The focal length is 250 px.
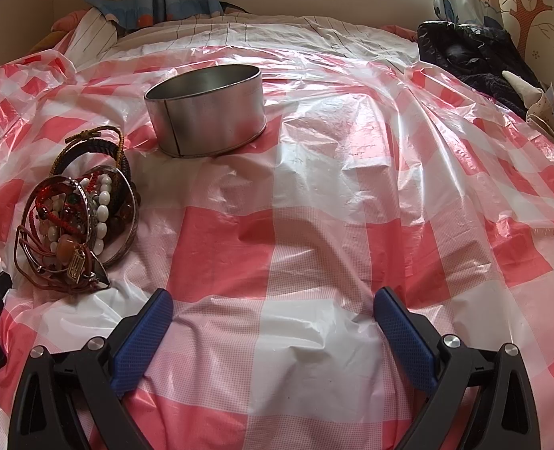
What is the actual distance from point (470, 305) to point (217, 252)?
13.1 cm

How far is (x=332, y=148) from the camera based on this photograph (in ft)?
0.552

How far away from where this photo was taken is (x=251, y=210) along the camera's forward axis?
0.458 ft

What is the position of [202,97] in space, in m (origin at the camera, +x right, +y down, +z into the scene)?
(-0.048, -0.084, 0.141)

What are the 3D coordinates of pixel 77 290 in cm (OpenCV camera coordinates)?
(-10.6, 3.5, 9.6)

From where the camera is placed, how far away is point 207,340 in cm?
8.8

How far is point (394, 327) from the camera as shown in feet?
0.277

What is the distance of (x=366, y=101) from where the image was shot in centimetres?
22.0

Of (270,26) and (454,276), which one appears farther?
(270,26)

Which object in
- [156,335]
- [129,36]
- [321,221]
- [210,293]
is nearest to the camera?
[156,335]

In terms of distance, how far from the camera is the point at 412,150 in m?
0.171

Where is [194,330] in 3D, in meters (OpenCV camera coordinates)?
(-0.034, 0.044, 0.092)

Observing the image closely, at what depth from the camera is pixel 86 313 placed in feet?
0.286

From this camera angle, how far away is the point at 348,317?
10.0 centimetres

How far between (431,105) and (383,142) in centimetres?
21.4

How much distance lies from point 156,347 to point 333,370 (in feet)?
0.237

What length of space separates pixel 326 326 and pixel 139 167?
0.166 m

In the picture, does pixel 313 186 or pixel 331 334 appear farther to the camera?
pixel 313 186

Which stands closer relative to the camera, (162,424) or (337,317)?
(162,424)

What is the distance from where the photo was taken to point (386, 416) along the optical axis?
0.068 metres

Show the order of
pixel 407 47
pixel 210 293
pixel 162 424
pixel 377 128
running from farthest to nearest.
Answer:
pixel 407 47
pixel 377 128
pixel 210 293
pixel 162 424

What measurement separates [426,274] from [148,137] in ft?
0.793

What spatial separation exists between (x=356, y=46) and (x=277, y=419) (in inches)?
31.19
